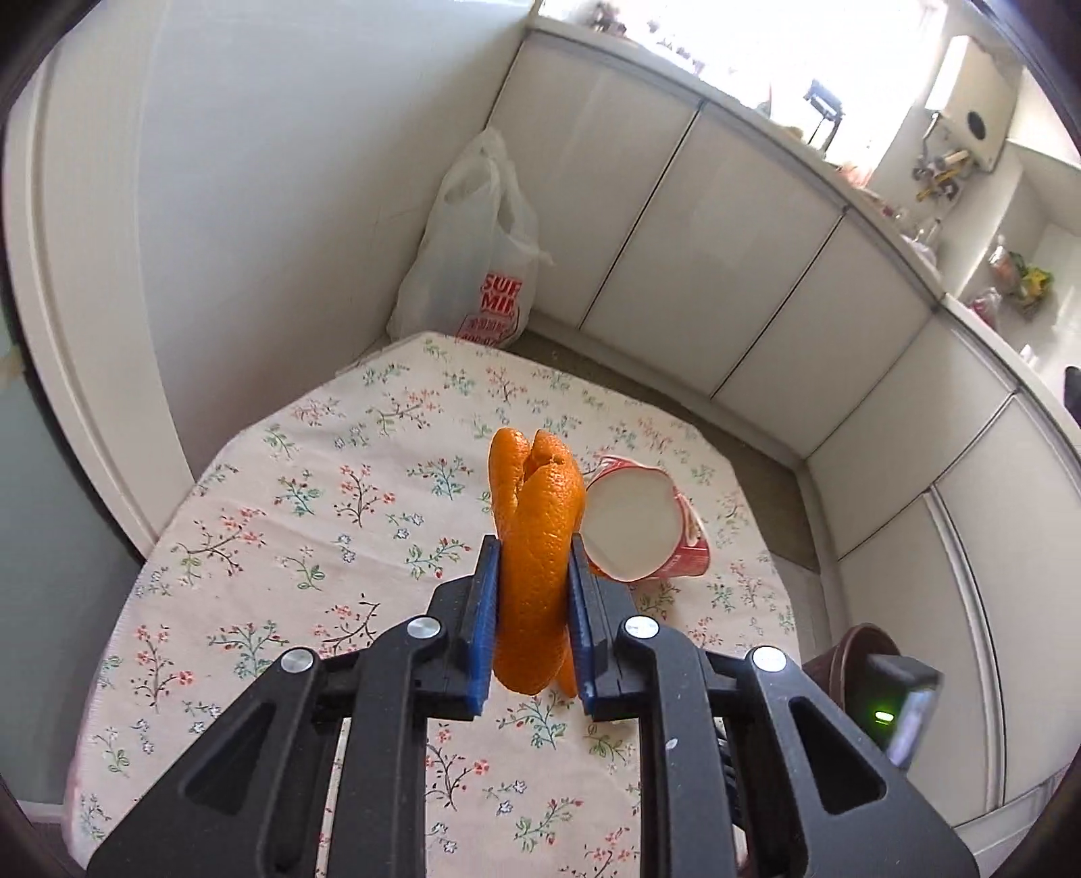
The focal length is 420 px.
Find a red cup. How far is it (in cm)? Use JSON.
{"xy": [640, 529], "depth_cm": 30.7}
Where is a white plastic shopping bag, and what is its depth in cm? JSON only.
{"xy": [471, 281], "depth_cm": 75.0}
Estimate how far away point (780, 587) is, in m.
0.422
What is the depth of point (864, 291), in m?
0.726
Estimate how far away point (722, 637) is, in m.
0.343
